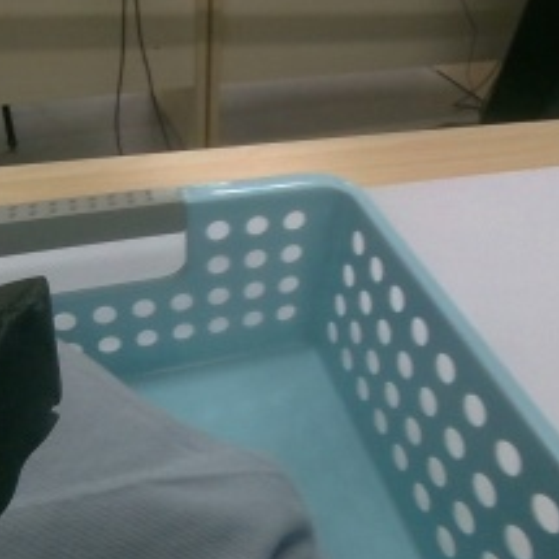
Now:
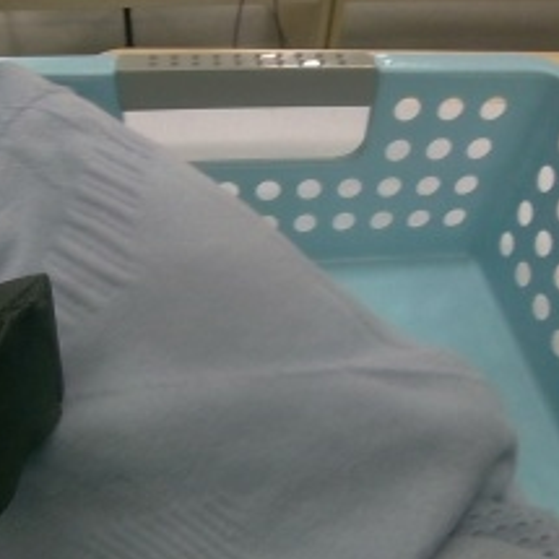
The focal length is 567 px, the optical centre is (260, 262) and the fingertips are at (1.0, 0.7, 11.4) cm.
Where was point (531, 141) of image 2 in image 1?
[334, 243]
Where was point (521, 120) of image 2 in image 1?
[321, 227]
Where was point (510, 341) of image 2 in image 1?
[347, 420]
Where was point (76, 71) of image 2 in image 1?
out of view
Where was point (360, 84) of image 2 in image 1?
[170, 216]
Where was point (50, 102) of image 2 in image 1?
out of view
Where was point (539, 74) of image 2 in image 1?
[326, 188]
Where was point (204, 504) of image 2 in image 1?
out of view
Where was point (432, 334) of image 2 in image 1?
[275, 423]
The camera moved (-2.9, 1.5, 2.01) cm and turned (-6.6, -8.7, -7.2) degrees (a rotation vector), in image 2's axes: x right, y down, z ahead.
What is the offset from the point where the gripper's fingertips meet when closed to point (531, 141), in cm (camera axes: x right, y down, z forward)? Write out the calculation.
In image 1: (334, 243)
Lens distortion: small
Corrected for the turn = (334, 243) rotated by (6.6, 8.7, 7.2) degrees = (431, 191)
Shift in x = 431 - 531 = -100 px
Pixels from centre = 431 - 260 = 171 px
Depth = (focal length * move right - pixels from centre * move ahead) / shift = (567 * (-2.9) - 171 * 2.01) / (-100) = (-1644.3 - 343.71) / (-100) = -1988.01 / (-100) = 19.9 cm
Right of the camera ~ 9.6 cm
Down from the camera ~ -4.3 cm
From the fingertips = (right, down, depth) - fingertips = (9.6, -4.3, 19.9) - (1.0, 0.7, 11.4) = (8.6, -5.0, 8.5) cm
Is that point where the fingertips would close? no
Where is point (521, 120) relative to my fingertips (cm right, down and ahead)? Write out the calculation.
In image 1: (321, 227)
Lens distortion: small
Corrected for the turn = (321, 227) rotated by (6.6, 8.7, 7.2) degrees = (420, 173)
Shift in x = 420 - 521 = -101 px
Pixels from centre = 420 - 260 = 160 px
Depth = (focal length * move right - pixels from centre * move ahead) / shift = (567 * (-2.9) - 160 * 2.01) / (-101) = (-1644.3 - 321.6) / (-101) = -1965.9 / (-101) = 19.5 cm
Right of the camera = (x - centre x) * depth / focal length = (521 - 260) * 19.5 / 567 = 9.0 cm
Down from the camera = (y - centre y) * depth / focal length = (120 - 262) * 19.5 / 567 = -4.9 cm
From the fingertips = (right, down, depth) - fingertips = (9.0, -4.9, 19.5) - (1.0, 0.7, 11.4) = (8.0, -5.6, 8.1) cm
Is that point where the fingertips would close? no
